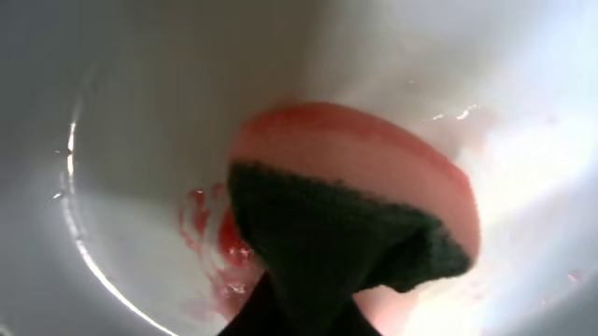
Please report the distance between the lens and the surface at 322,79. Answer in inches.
2.5
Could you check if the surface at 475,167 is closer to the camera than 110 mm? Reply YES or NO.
YES
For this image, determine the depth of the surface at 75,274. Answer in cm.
8.2
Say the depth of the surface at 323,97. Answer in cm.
6.6
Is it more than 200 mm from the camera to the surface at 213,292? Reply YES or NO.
NO
